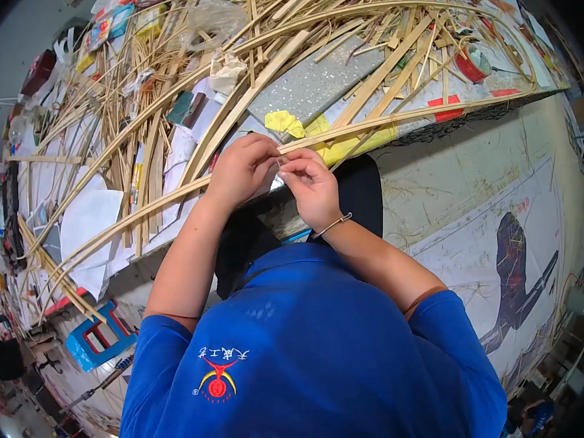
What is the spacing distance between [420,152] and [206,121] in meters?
1.119

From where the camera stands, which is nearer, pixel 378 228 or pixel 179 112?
pixel 179 112

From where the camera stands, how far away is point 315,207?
31.7 centimetres

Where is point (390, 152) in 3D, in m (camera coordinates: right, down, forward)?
(0.522, -0.350, 1.069)

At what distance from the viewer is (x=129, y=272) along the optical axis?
3.751 ft

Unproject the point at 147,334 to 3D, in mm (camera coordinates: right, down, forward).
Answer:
(-191, 154, 225)

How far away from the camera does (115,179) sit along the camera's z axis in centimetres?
38.8

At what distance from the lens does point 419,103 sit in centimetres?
37.6

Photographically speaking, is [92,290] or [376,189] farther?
[376,189]

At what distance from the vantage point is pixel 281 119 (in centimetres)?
35.9

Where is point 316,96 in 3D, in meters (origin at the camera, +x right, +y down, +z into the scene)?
(0.046, -0.218, 0.358)

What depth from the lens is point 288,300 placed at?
250mm

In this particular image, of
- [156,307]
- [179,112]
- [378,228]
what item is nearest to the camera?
[156,307]

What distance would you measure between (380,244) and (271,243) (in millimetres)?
367

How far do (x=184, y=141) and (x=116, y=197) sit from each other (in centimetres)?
19.2

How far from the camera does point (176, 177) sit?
0.375 metres

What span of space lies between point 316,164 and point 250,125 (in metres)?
0.165

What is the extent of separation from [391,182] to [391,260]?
0.903 m

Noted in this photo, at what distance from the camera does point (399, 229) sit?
3.587 feet

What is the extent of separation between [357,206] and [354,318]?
0.441m

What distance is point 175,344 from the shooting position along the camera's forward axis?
22.3cm

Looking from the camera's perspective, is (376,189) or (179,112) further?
(376,189)

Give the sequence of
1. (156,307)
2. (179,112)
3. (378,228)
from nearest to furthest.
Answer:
(156,307)
(179,112)
(378,228)
